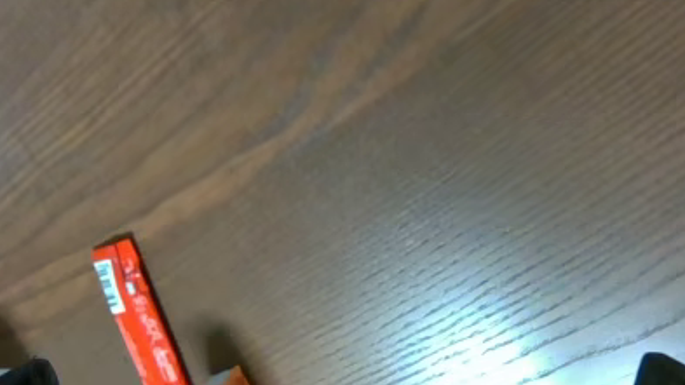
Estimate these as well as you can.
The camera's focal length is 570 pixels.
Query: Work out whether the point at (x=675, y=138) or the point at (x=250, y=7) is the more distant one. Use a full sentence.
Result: Out of the point at (x=675, y=138) and the point at (x=250, y=7), the one further from the camera is the point at (x=250, y=7).
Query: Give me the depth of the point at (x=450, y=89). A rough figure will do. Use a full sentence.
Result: The distance from the camera to the point at (x=450, y=89) comes out to 27 centimetres.
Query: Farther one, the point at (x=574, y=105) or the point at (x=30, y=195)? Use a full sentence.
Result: Comparing the point at (x=30, y=195) and the point at (x=574, y=105), the more distant object is the point at (x=30, y=195).
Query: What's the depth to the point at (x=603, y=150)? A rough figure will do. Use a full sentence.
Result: The point at (x=603, y=150) lies at roughly 25 centimetres from the camera.
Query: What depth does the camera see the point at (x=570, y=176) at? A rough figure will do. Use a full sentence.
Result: The distance between the lens and the point at (x=570, y=176) is 26 centimetres.
